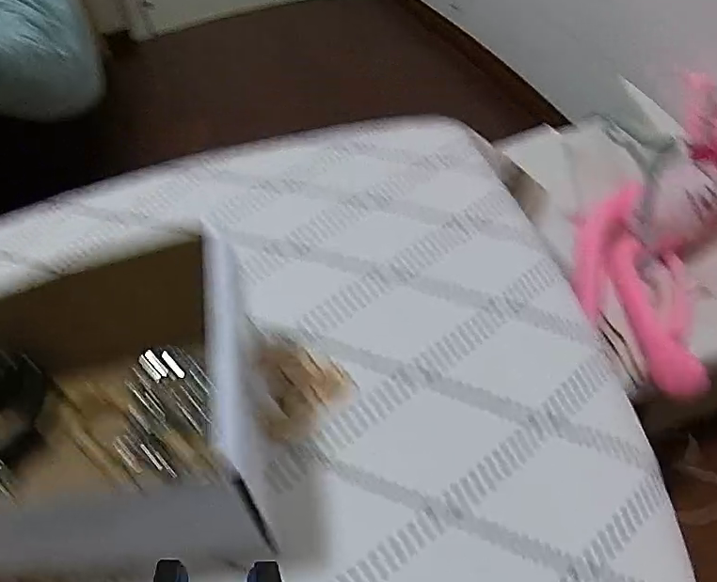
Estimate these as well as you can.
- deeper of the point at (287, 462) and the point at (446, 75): point at (446, 75)
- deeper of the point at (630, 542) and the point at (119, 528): point at (630, 542)
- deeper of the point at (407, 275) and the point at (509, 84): point at (509, 84)
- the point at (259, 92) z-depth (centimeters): 150.8
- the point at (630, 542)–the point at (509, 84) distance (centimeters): 134.1
